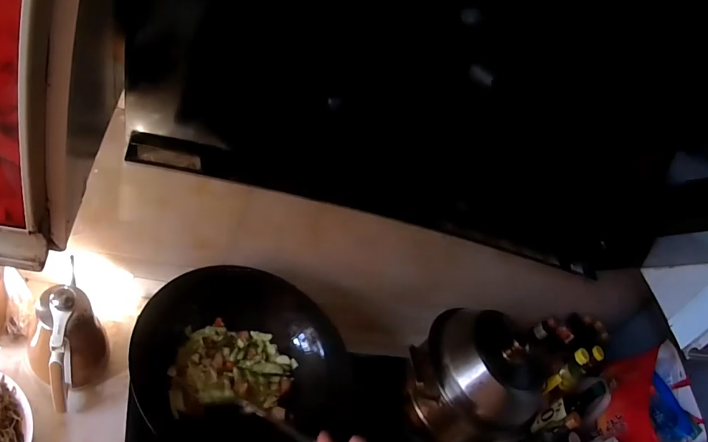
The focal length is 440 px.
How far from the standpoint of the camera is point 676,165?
0.639m

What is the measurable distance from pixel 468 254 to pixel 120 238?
2.249 feet

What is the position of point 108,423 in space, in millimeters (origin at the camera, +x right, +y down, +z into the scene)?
(-377, 309, 554)

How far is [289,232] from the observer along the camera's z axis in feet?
2.341

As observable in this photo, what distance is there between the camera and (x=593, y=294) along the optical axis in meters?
0.972

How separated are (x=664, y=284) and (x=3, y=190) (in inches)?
32.93

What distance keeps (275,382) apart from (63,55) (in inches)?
23.36

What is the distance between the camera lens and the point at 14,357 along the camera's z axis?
55.1cm

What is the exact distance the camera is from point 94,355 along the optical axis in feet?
1.902

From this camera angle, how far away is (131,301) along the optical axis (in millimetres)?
716

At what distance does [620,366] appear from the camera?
0.839 m

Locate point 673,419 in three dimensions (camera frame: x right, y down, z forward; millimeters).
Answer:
(696, 366, 675)

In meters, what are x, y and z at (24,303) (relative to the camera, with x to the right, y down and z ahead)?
(-0.524, 0.117, 0.554)

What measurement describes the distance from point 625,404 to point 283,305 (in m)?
0.716

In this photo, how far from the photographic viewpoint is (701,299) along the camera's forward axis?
53.9 cm

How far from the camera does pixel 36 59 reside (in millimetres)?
135
